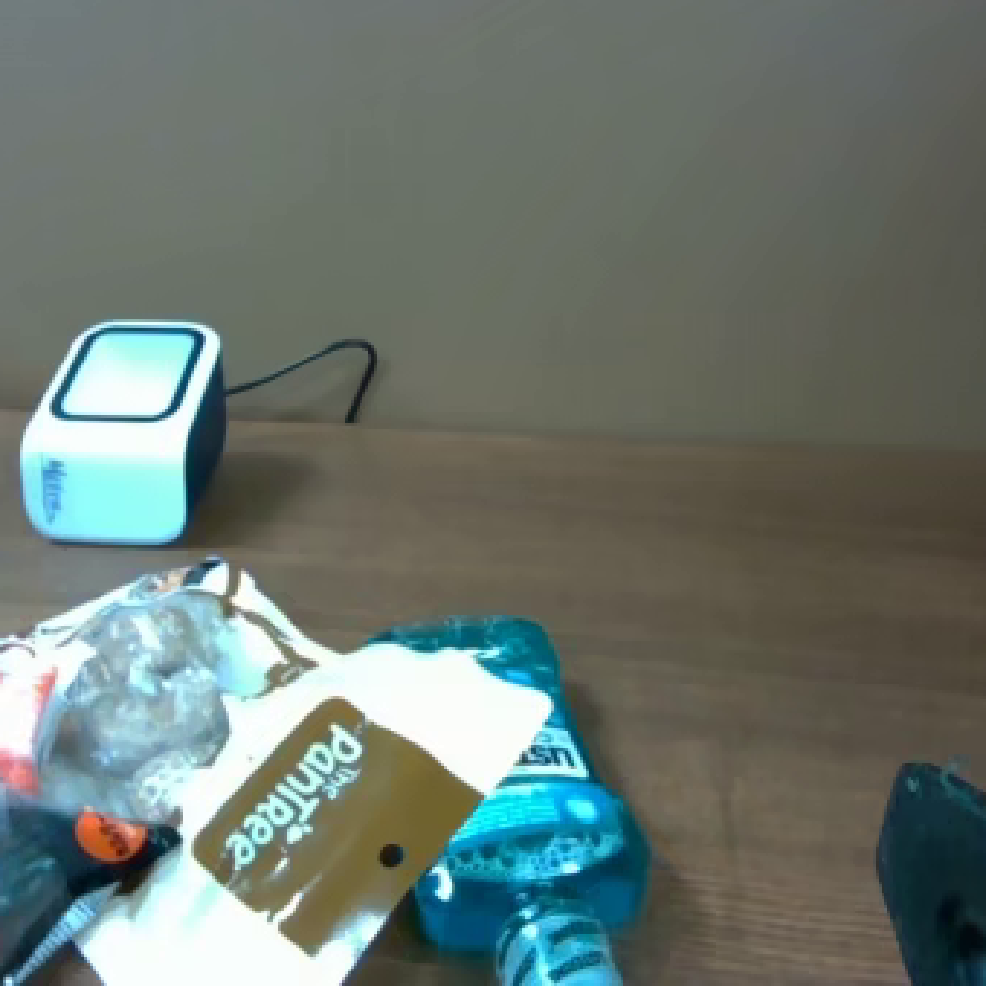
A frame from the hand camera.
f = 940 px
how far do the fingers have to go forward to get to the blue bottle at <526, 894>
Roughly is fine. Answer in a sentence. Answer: The remaining forward travel before the fingers are even with the blue bottle at <526, 894> is 12 cm.
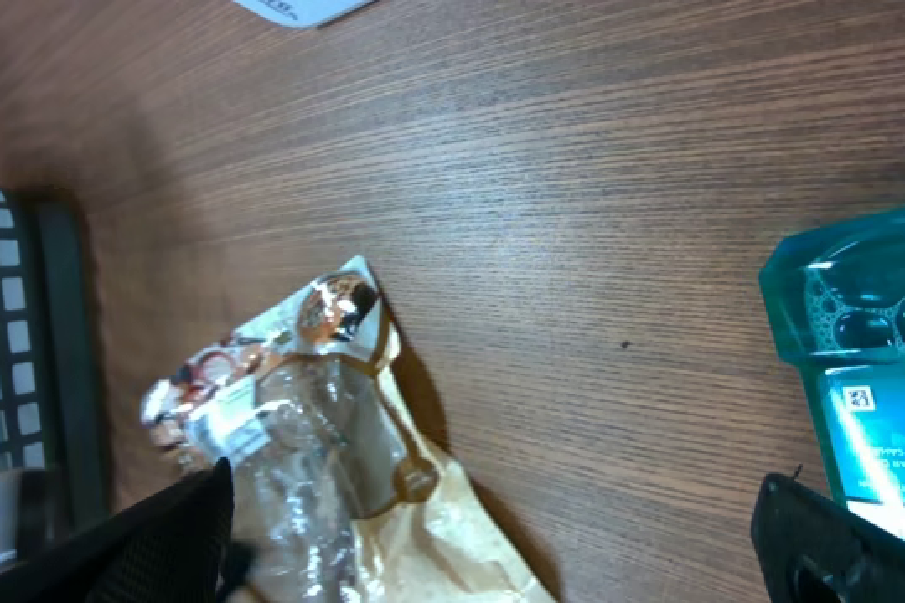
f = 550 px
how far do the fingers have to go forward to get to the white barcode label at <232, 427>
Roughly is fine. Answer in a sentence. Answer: The remaining forward travel before the fingers are even with the white barcode label at <232, 427> is 14 cm.
